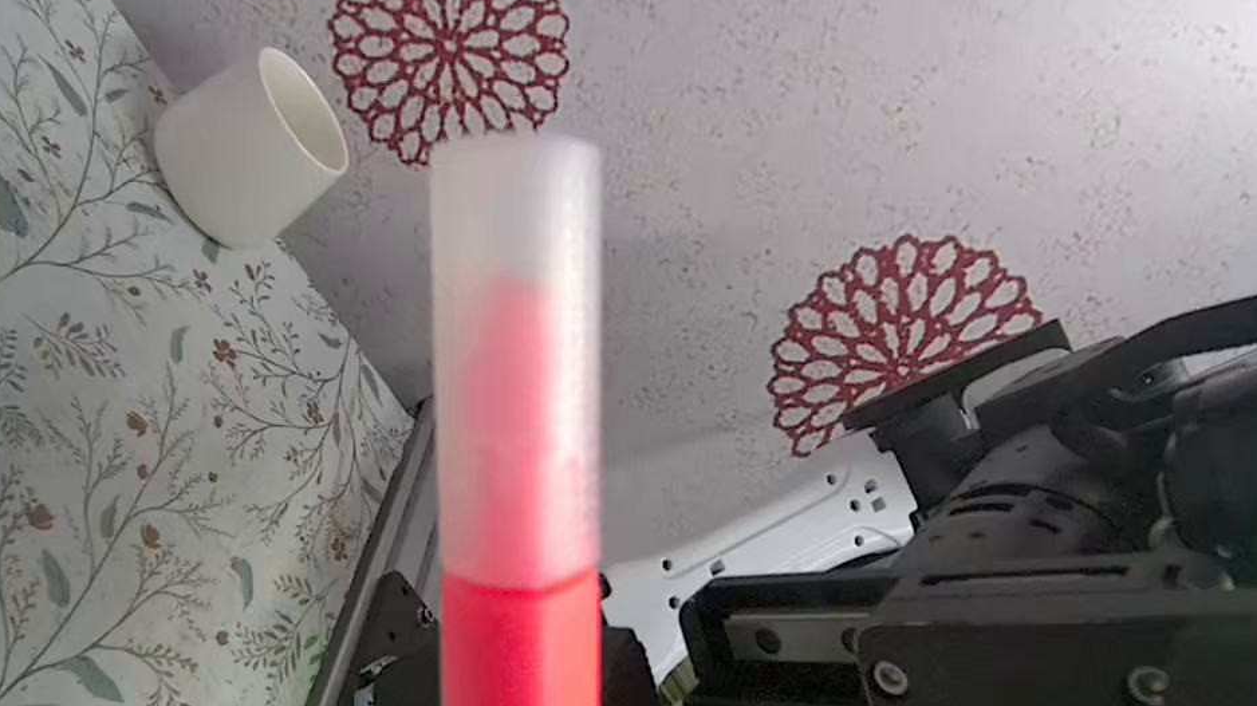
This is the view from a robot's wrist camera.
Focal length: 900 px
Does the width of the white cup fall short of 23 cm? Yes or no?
Yes

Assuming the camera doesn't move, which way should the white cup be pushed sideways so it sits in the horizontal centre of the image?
Right

